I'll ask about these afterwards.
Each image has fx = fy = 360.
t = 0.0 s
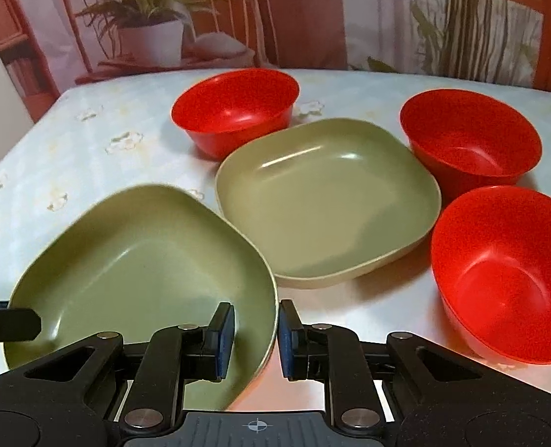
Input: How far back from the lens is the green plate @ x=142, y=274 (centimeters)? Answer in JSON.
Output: {"result_cm": 18.3}
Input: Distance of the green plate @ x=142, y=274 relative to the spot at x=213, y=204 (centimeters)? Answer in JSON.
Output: {"result_cm": 12.8}
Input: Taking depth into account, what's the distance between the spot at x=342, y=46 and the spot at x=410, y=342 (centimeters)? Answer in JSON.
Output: {"result_cm": 51.0}
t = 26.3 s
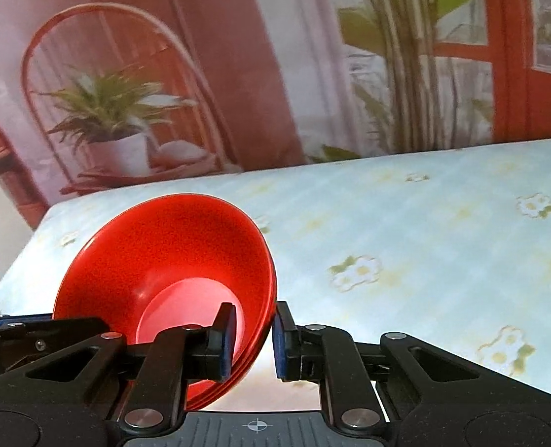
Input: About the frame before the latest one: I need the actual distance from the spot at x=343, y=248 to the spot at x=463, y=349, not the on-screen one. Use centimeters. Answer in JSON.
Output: {"result_cm": 10.6}
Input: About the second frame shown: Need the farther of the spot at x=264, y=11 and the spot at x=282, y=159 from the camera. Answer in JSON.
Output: {"result": "spot at x=282, y=159"}
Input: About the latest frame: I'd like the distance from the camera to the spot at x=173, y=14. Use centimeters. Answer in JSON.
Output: {"result_cm": 43.5}
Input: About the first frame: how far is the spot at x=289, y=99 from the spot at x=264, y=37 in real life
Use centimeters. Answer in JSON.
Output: {"result_cm": 27.2}
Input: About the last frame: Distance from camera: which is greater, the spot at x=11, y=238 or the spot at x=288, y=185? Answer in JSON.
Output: {"result": "spot at x=11, y=238"}
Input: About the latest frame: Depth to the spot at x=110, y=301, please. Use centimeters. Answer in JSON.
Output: {"result_cm": 18.0}
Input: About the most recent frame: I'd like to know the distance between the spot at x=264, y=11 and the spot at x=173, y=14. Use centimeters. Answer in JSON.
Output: {"result_cm": 12.8}
